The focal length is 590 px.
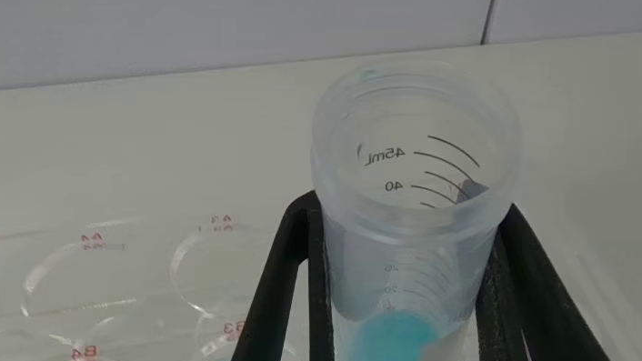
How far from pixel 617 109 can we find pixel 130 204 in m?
0.28

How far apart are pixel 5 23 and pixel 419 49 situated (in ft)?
0.75

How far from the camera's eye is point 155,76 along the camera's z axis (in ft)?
1.16

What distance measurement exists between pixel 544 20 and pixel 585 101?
0.06 meters

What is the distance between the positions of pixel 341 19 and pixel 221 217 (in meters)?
0.14

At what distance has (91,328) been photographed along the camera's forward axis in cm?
23.0

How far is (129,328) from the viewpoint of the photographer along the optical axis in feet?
0.76

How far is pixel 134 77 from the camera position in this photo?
352 millimetres

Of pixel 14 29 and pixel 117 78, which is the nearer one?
pixel 14 29

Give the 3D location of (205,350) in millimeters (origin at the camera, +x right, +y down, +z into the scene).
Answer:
(-44, 66, 224)

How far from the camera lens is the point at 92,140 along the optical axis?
315 millimetres

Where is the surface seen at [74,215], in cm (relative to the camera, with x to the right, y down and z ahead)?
(-11.5, 1.7, 27.9)

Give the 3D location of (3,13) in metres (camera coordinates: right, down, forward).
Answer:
(-0.160, -0.084, 0.310)

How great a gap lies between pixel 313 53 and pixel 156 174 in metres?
0.12

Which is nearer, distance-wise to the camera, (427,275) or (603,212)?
(427,275)

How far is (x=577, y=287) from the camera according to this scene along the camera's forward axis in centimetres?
25.2

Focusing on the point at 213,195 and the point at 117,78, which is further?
the point at 117,78

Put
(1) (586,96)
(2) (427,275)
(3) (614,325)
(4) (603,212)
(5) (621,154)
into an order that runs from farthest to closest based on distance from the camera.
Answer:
(1) (586,96) → (5) (621,154) → (4) (603,212) → (3) (614,325) → (2) (427,275)

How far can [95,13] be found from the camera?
31.7cm

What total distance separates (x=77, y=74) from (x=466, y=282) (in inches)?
11.63

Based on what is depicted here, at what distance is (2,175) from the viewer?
11.72 inches

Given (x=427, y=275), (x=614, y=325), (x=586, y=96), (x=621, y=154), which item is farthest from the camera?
(x=586, y=96)

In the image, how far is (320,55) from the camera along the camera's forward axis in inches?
14.06
